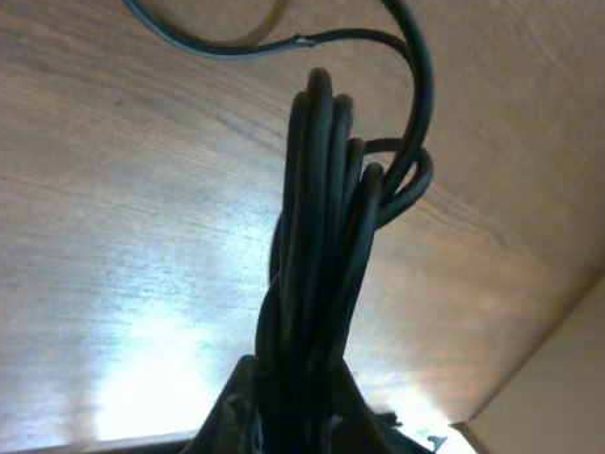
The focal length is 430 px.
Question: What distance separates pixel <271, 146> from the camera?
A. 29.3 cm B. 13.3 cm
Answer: A

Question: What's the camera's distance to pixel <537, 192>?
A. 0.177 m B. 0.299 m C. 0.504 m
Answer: C

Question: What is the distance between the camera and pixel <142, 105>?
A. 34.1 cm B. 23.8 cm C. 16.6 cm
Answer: B

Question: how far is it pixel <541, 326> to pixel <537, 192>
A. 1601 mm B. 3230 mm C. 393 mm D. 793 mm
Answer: C

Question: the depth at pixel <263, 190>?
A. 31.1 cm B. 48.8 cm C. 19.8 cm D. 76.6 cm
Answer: A

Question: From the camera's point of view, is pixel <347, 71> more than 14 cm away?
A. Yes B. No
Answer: A

